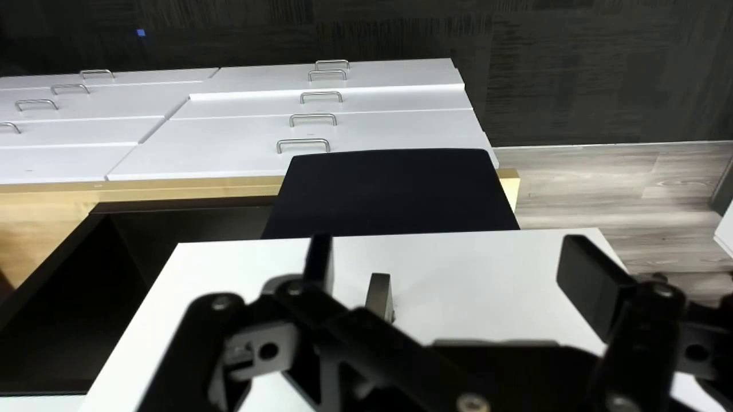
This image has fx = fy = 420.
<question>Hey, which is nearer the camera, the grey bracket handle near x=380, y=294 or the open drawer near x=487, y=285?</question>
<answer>grey bracket handle</answer>
